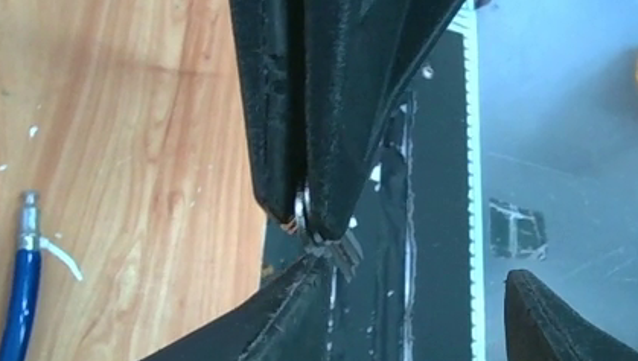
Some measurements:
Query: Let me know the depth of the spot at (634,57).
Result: 26 inches from the camera.
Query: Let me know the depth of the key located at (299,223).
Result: 4 inches from the camera.
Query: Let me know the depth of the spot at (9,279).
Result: 14 inches from the camera.
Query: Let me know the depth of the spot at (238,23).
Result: 4 inches from the camera.
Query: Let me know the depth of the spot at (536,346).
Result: 4 inches from the camera.
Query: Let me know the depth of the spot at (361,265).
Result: 17 inches from the camera.
